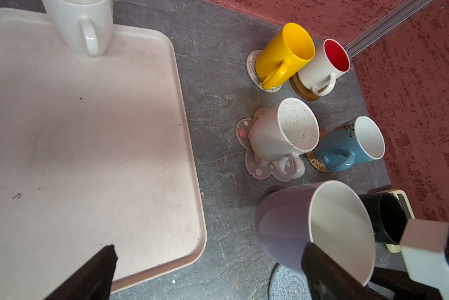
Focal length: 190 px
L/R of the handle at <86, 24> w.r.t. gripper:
Left.
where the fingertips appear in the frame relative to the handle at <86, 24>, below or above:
Below.
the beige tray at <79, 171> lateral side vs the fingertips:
Left.
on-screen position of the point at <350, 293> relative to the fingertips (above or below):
Below.
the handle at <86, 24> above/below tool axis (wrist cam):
Up by 11 cm.
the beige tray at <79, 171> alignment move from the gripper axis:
Left by 18 cm, down by 6 cm.
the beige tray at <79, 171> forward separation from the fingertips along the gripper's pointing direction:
16 cm.
